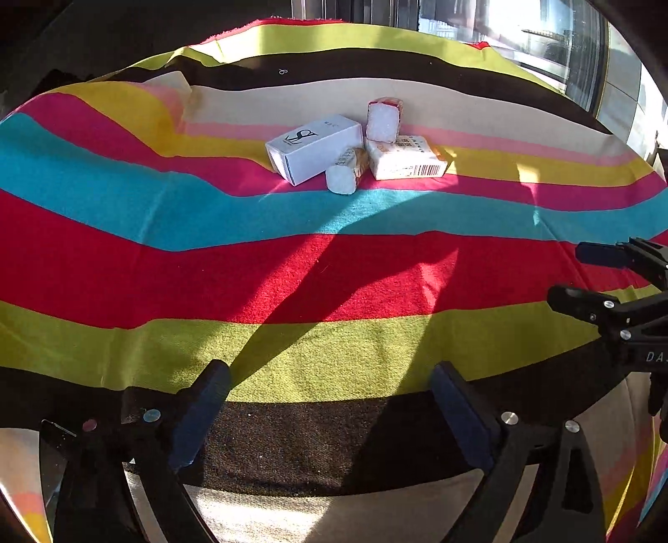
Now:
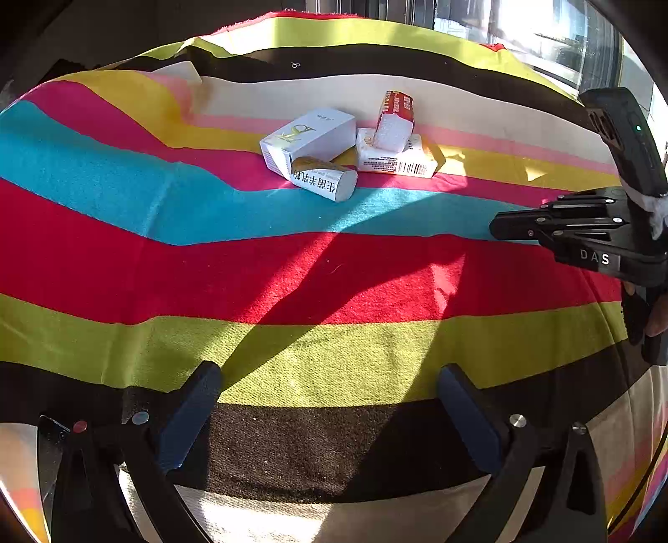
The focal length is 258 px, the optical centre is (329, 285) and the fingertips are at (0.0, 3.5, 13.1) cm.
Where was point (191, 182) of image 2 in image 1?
[184, 190]
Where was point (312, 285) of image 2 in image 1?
[304, 285]
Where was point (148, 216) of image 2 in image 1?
[143, 224]
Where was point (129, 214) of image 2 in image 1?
[125, 222]
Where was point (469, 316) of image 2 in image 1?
[458, 310]
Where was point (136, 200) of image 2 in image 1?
[132, 209]
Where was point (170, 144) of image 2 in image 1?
[163, 154]
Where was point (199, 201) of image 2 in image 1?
[193, 208]
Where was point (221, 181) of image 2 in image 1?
[214, 187]
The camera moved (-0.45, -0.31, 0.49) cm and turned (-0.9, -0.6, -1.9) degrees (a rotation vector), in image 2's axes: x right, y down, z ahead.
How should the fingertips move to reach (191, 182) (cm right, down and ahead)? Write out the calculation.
Match in image 1: (184, 190)
Lens distortion: too large to triangulate
Depth by eye: about 17.6 cm
Right of the camera: about -11.3 cm
Down from the camera: about -8.4 cm
Offset = (right, down, depth) - fingertips = (-11.3, -8.4, 17.6) - (0.0, 3.5, 13.1) = (-11.3, -11.9, 4.5) cm
Between the fingers? no
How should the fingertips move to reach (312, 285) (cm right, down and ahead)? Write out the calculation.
Match in image 1: (304, 285)
Lens distortion: small
Corrected for the turn = (304, 285) rotated by (0.9, 0.6, 1.9) degrees = (307, 280)
Parallax in x = 307 - 312 = -5 px, too small to triangulate
Depth by eye: about 15.7 cm
Right of the camera = (x - centre x) * depth / focal length = (312 - 329) * 15.7 / 258 = -1.0 cm
Down from the camera = (y - centre y) * depth / focal length = (285 - 285) * 15.7 / 258 = 0.0 cm
Offset = (right, down, depth) - fingertips = (-1.0, 0.0, 15.7) - (0.0, 3.5, 13.1) = (-1.0, -3.5, 2.6) cm
Between the fingers? no
